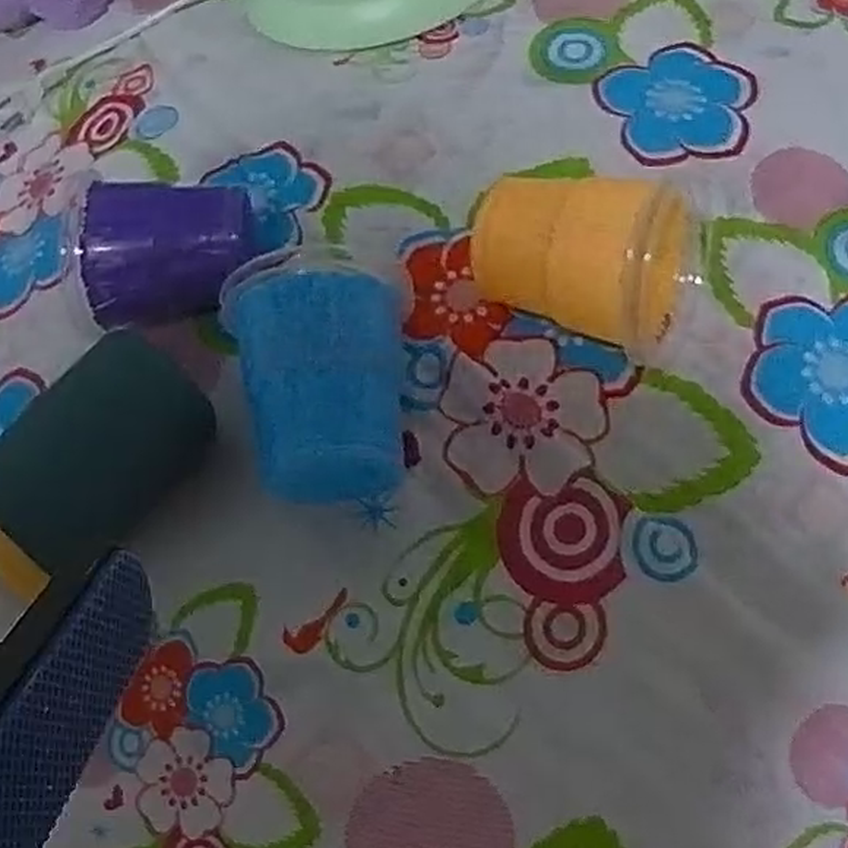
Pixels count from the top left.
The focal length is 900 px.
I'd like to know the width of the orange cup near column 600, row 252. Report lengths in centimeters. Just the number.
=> 5.8
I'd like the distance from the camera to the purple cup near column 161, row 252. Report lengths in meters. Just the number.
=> 0.363
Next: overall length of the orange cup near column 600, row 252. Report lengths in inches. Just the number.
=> 3.4
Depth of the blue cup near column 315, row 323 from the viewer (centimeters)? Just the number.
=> 31.7
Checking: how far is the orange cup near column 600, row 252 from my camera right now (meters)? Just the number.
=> 0.326
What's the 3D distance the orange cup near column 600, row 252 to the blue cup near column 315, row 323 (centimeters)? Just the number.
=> 10.6
